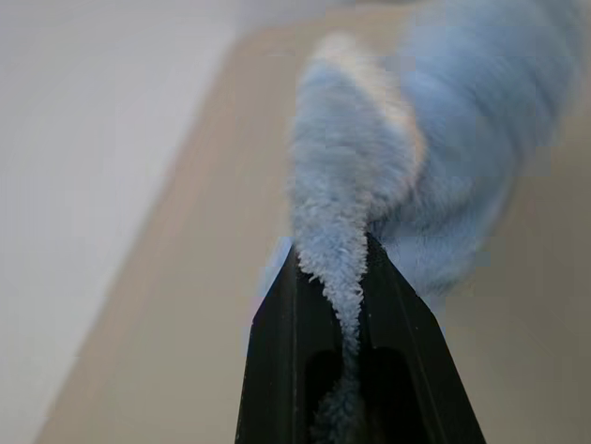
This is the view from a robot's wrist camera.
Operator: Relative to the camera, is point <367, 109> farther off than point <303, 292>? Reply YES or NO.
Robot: YES
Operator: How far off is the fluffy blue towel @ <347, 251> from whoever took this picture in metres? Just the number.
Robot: 0.069
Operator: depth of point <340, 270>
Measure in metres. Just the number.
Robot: 0.068
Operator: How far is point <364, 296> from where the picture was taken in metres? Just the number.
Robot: 0.066
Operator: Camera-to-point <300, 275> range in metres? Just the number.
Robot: 0.067
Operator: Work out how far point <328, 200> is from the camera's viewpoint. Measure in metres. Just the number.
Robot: 0.073
